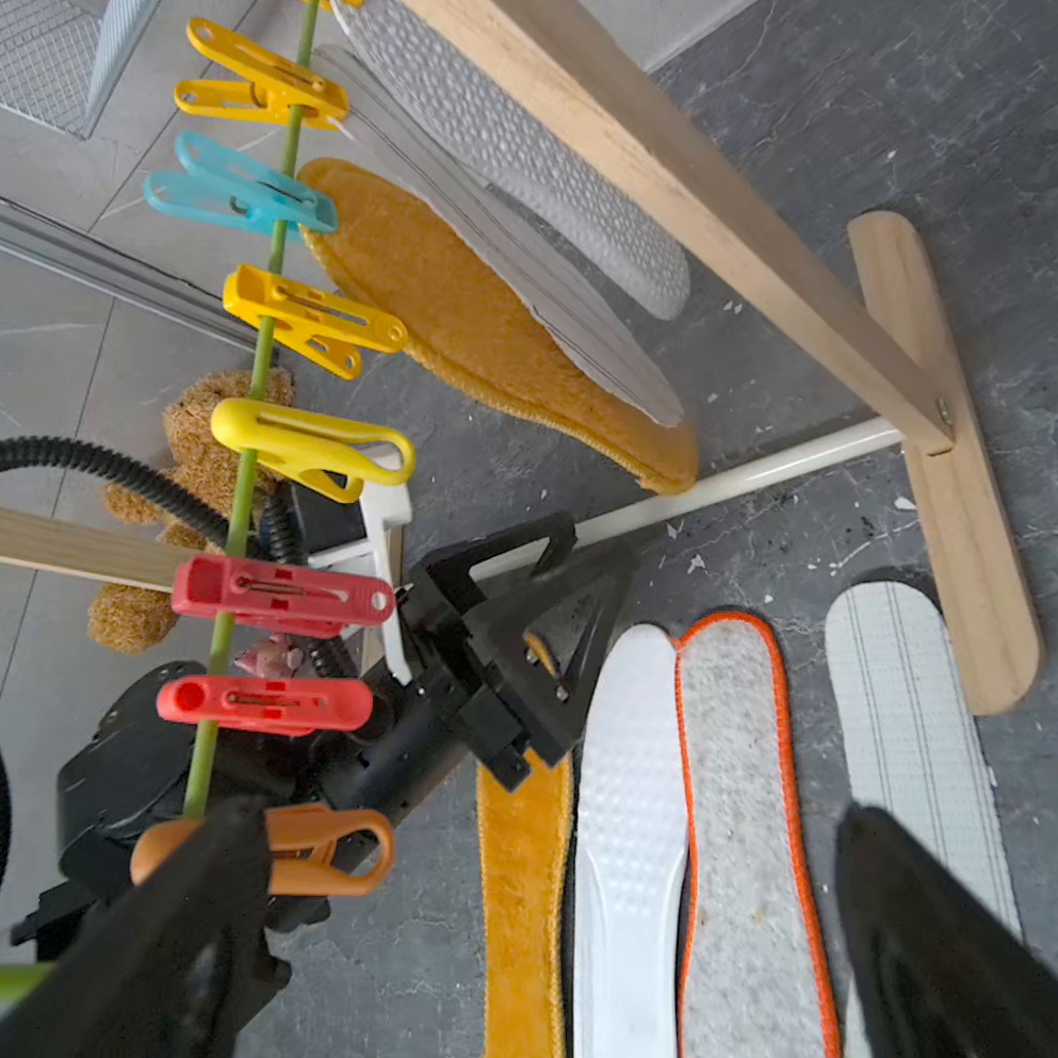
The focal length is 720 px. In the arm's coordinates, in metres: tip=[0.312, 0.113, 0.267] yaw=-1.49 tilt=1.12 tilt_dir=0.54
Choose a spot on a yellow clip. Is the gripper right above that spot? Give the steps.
Yellow clip: pixel (303, 441)
Going straight down, the gripper lands at: (1033, 829)
Gap right in the image ≈ -0.113 m
Gap up in the image ≈ 0.094 m
Image right, in the arm's axes = (cos(yaw), sin(yaw)) = (cos(-1.49), sin(-1.49)) = (0.081, -0.997)
Image up, in the arm's axes = (-sin(yaw), cos(yaw)) = (0.997, 0.081)
Move = gap right × image right + gap up × image up = -0.113 × (0.081, -0.997) + 0.094 × (0.997, 0.081) = (0.085, 0.120) m
New position = tip + move = (0.312, 0.113) + (0.085, 0.120) = (0.397, 0.233) m
Distance to move = √(0.085² + 0.120²) = 0.147 m
Lined up (within 0.02 m)? 0.147 ≥ 0.02, so no
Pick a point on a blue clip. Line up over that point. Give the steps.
Blue clip: pixel (231, 193)
Going straight down, the gripper lands at: (1033, 829)
Gap right in the image ≈ -0.112 m
Gap up in the image ≈ 0.159 m
Image right, in the arm's axes = (cos(yaw), sin(yaw)) = (cos(-1.49), sin(-1.49)) = (0.081, -0.997)
Image up, in the arm's axes = (-sin(yaw), cos(yaw)) = (0.997, 0.081)
Move = gap right × image right + gap up × image up = -0.112 × (0.081, -0.997) + 0.159 × (0.997, 0.081) = (0.149, 0.125) m
New position = tip + move = (0.312, 0.113) + (0.149, 0.125) = (0.461, 0.238) m
Distance to move = √(0.149² + 0.125²) = 0.194 m
Lined up already (within 0.02 m)? 0.194 ≥ 0.02, so no
